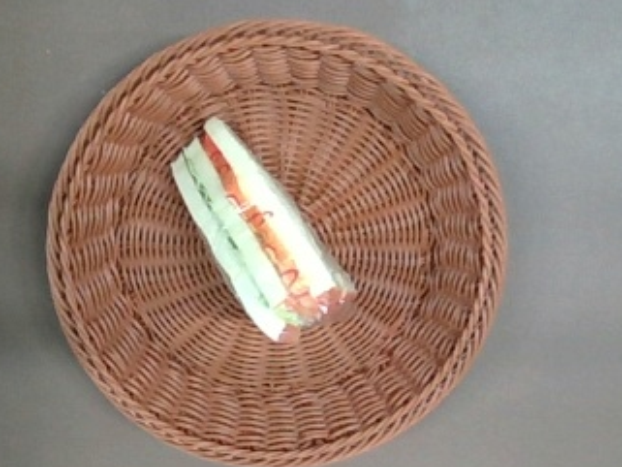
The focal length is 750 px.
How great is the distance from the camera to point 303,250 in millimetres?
420

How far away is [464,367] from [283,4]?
26.5cm

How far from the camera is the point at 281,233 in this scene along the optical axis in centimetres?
42.9

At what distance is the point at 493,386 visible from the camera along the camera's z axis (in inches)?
22.43

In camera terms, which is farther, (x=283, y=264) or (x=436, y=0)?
(x=436, y=0)

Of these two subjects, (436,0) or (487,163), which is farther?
(436,0)

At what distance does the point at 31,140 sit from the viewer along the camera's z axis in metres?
0.51

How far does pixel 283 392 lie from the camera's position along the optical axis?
21.40 inches

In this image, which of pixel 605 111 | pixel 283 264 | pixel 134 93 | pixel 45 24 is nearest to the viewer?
pixel 283 264

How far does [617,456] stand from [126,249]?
16.01 inches

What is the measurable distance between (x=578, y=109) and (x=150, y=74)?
0.29m

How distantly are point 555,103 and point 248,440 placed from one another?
0.31 meters

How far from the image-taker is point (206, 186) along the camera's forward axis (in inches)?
18.37

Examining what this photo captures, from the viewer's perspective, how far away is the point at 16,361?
0.54 m

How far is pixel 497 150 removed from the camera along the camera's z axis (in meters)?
0.54

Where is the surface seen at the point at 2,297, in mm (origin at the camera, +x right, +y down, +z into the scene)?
(-223, 46, 525)

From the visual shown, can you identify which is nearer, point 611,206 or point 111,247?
point 111,247

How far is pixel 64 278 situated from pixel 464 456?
1.083 ft

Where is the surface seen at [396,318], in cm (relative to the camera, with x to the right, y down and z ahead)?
(6.0, 6.1, 53.9)

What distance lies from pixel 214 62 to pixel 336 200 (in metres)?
0.12

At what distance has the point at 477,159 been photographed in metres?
0.48

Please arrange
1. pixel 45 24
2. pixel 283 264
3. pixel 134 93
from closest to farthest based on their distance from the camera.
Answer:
pixel 283 264 < pixel 134 93 < pixel 45 24

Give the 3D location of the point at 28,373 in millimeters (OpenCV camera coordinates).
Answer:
(-211, 104, 538)
